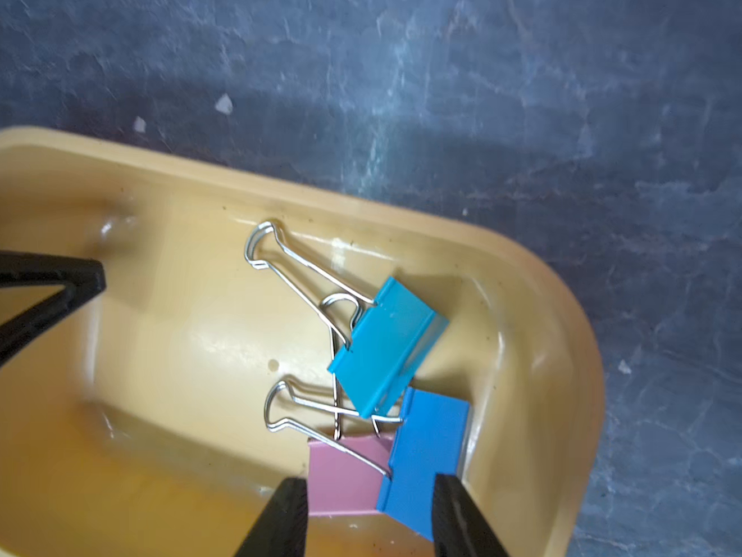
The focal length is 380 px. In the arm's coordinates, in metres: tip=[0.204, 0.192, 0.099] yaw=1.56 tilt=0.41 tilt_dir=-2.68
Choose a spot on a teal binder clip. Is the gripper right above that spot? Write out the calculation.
Teal binder clip: at (387, 344)
Going straight down, the gripper lands at: (399, 390)
Error right in the image: about -0.005 m
Error up in the image: about 0.019 m
Image right, in the arm's axes = (cos(yaw), sin(yaw)) = (cos(1.56), sin(1.56)) = (0.011, 1.000)
Image up, in the arm's axes = (-sin(yaw), cos(yaw)) = (-1.000, 0.011)
Move = error right * image right + error up * image up = -0.005 * (0.011, 1.000) + 0.019 * (-1.000, 0.011) = (-0.019, -0.005) m
Target = tip + move = (0.204, 0.192) + (-0.019, -0.005) = (0.185, 0.187) m
Distance to move = sqrt((-0.019)^2 + (-0.005)^2) = 0.01965 m
Lined up (within 0.02 m)? 0.01965 < 0.02, so yes
